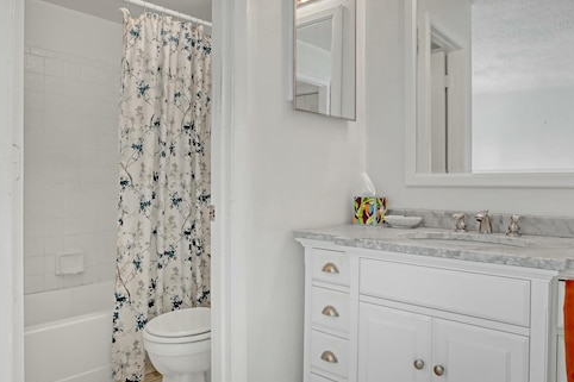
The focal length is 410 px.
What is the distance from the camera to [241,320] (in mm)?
1588

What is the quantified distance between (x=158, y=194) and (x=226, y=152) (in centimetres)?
113

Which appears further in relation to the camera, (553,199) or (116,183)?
(116,183)

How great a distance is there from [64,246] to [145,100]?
1193mm

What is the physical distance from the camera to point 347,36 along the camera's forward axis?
198 cm

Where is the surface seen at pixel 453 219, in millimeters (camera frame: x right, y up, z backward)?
(744, -127, -1811)

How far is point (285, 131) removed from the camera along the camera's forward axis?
174 centimetres

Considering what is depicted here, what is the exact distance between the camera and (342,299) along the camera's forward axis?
1605 mm

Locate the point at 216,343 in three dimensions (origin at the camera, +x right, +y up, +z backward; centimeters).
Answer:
(-27, -58, -161)

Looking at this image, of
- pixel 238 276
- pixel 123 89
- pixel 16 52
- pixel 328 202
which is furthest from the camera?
pixel 123 89

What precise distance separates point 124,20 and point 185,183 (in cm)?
100

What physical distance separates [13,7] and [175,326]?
1.60 m

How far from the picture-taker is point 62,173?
9.41ft

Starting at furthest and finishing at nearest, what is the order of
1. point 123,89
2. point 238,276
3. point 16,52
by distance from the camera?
point 123,89
point 238,276
point 16,52

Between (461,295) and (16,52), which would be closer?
(16,52)

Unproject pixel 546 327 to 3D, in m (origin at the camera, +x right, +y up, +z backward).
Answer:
(0.72, -0.38, -1.12)

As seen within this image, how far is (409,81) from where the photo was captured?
194 centimetres

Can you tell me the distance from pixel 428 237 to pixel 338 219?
1.51ft

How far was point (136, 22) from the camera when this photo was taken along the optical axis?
2458mm

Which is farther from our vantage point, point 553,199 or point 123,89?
point 123,89

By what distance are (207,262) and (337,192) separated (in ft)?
3.93

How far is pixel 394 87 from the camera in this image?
6.61 ft

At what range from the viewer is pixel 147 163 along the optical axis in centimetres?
246
